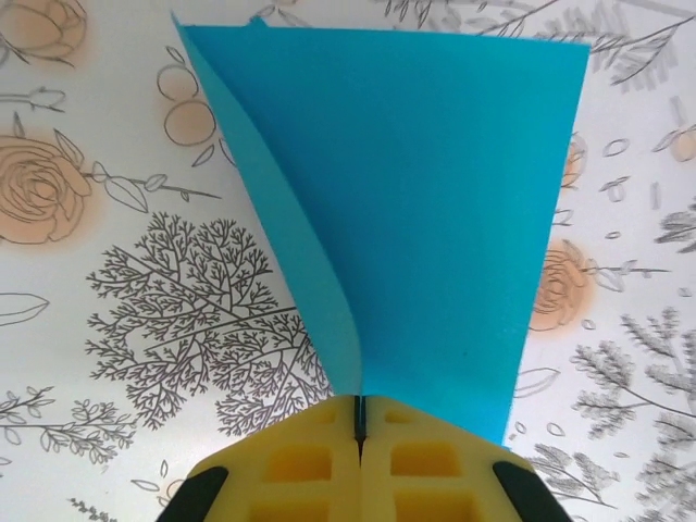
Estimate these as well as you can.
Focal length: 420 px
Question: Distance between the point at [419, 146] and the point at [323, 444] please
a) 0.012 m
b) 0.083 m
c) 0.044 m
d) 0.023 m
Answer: b)

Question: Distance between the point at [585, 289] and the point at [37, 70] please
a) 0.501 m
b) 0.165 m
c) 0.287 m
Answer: b)

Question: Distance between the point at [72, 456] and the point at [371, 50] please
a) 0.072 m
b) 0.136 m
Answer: b)

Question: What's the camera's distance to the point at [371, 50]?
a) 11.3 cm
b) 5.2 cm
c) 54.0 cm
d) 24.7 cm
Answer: a)

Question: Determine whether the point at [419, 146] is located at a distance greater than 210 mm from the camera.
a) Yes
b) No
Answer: b)

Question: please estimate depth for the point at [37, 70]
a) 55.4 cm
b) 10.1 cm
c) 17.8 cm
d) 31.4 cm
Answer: b)

